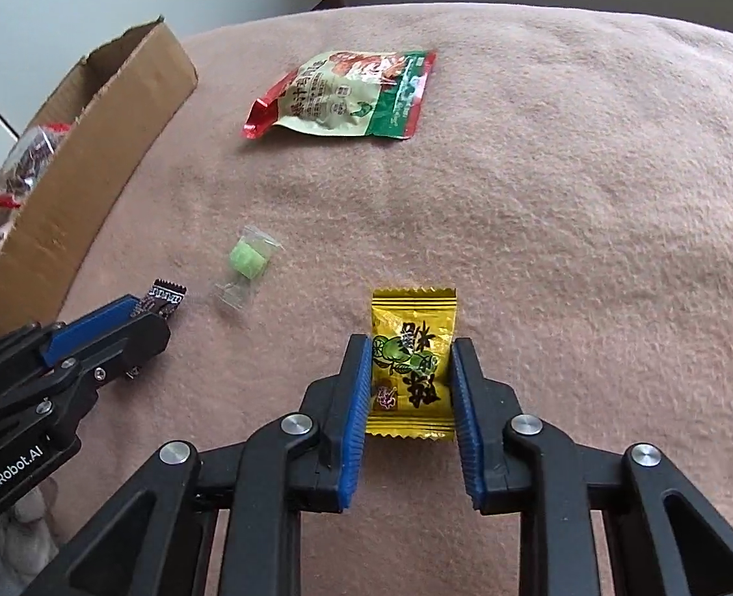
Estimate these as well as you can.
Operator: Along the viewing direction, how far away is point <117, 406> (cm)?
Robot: 16.5 centimetres
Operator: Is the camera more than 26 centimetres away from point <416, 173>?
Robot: Nope
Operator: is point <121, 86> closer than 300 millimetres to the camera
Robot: Yep
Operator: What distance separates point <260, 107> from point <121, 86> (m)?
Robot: 0.108 metres
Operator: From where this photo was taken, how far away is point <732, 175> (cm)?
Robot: 11.1 centimetres
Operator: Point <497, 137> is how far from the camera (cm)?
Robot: 15.6 centimetres
